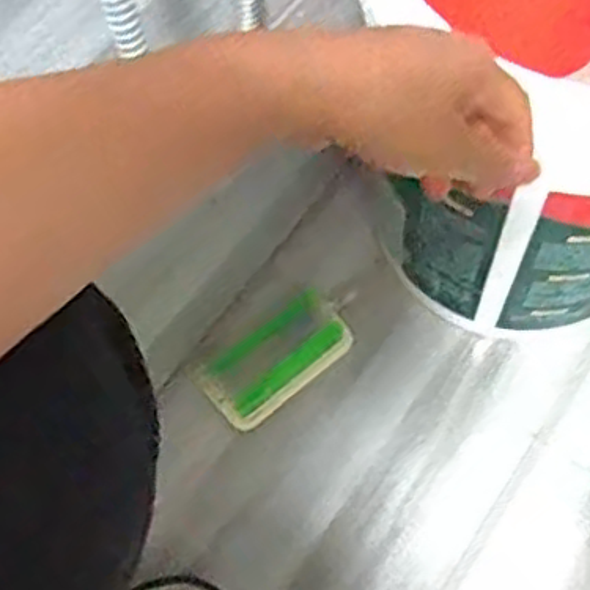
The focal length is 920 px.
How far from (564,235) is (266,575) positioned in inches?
14.21

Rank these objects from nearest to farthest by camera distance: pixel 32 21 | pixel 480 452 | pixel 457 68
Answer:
pixel 457 68 → pixel 32 21 → pixel 480 452

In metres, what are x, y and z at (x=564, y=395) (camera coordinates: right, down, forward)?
(0.235, 0.088, 0.781)

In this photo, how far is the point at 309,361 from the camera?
0.813 metres

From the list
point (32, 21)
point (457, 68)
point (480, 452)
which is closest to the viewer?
point (457, 68)

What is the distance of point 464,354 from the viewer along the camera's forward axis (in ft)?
2.637

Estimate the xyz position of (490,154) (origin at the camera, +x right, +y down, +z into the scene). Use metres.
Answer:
(0.081, -0.058, 0.377)

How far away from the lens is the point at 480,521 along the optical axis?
0.746 meters

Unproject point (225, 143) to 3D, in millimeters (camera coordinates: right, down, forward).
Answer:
(-23, -52, 322)

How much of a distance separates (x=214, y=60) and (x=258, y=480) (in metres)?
0.526

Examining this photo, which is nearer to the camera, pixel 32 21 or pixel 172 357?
pixel 32 21

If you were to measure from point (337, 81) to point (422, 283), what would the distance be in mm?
471

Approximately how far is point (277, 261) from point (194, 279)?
0.120m

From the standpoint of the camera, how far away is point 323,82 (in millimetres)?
324

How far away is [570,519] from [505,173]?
443 mm

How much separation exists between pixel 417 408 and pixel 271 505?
0.151 metres

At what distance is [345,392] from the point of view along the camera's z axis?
80.6 cm

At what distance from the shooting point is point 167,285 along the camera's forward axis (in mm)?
734

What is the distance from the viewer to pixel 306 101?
32.2 centimetres

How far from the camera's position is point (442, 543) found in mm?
743

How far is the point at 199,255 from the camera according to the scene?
748mm

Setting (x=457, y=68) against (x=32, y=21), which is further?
(x=32, y=21)
